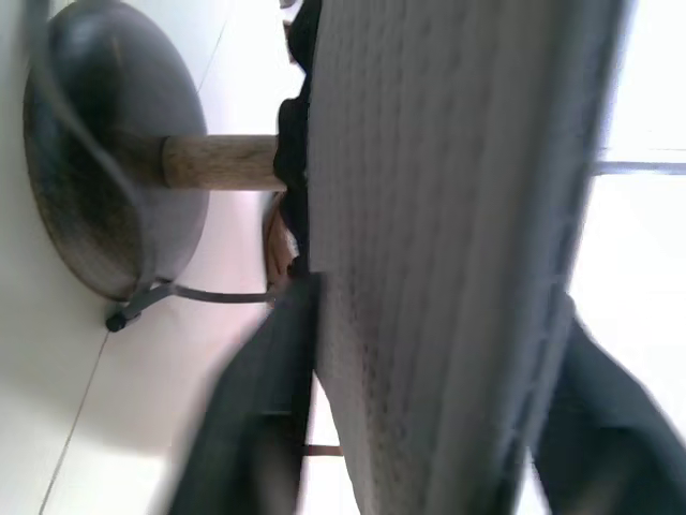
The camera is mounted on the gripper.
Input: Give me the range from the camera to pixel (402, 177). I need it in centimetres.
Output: 6.3 cm
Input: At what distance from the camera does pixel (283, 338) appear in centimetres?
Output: 7.0 cm
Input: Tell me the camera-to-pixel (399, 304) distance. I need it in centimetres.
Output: 6.5 cm
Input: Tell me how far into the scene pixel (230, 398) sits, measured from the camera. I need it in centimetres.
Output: 6.1 cm
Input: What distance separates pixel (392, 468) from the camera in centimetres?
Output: 6.9 cm
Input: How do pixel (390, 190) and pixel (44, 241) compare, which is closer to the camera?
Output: pixel (390, 190)
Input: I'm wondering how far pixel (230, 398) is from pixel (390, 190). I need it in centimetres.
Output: 3.9 cm
